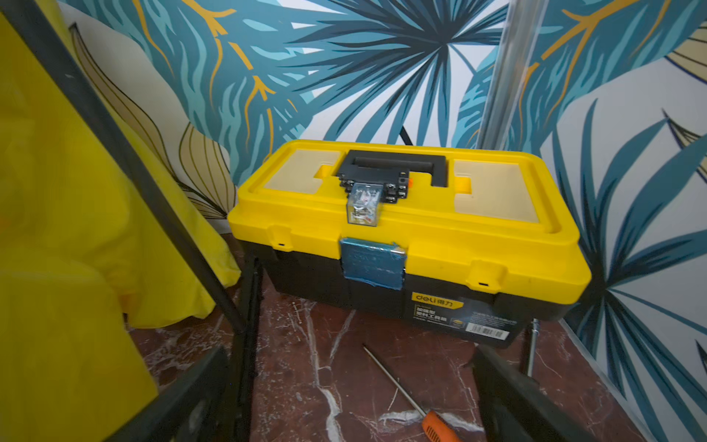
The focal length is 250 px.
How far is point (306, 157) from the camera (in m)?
0.339
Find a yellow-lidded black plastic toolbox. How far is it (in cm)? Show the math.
Location: (421, 237)
Opposite edges: (232, 233), (582, 254)
Apparent size = √((582 − 232)² + (254 − 233)²) = 351 px
Real size ≈ 34.8 cm
Depth = focal length × real size / apparent size = 250 × 34.8 / 351 = 24.8 cm
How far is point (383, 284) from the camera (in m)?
0.268
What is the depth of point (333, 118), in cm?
44.2
